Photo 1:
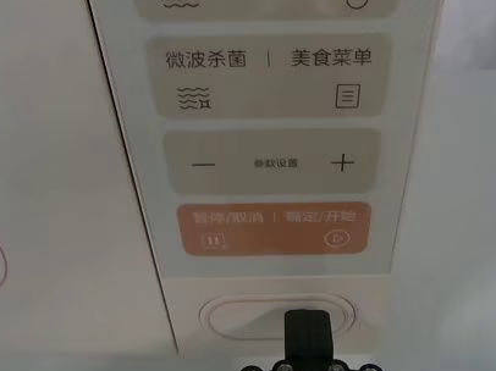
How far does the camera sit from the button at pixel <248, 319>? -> ~0.184 m
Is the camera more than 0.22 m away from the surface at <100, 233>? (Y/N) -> N
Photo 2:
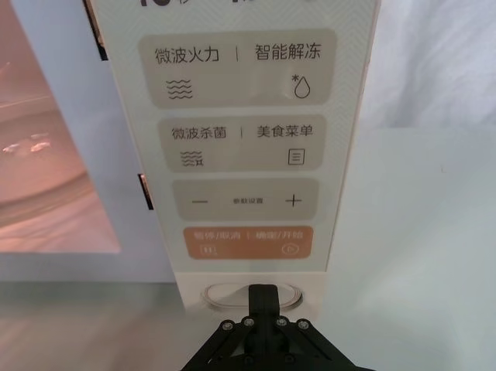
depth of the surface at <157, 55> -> ~0.092 m
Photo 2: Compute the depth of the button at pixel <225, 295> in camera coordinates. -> ~0.172 m
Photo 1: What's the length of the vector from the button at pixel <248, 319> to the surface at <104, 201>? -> ~0.072 m
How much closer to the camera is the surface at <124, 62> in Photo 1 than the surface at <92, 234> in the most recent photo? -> 0.091 m
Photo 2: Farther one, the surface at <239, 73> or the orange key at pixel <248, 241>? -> the orange key at pixel <248, 241>
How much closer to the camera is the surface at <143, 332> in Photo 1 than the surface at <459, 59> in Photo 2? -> 0.235 m
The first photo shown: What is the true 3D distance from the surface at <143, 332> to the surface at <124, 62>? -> ~0.116 m
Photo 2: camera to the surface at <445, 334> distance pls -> ~0.193 m
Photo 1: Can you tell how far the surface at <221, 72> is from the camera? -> ~0.118 m
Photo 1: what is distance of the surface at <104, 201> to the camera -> ~0.149 m
